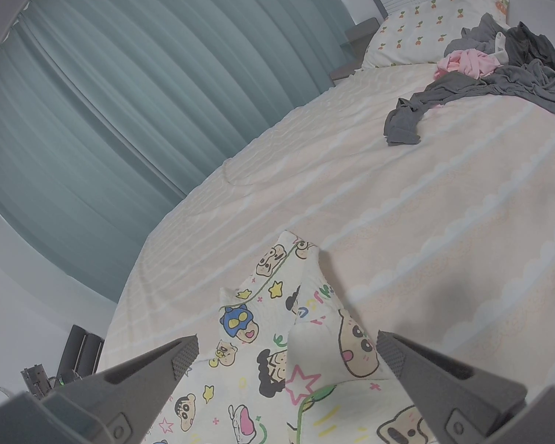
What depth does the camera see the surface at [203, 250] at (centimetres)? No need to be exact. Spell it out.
forty-three centimetres

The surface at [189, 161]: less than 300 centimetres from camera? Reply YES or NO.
YES

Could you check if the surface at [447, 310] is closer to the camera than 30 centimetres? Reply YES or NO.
YES

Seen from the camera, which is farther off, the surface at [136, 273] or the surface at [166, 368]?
the surface at [136, 273]

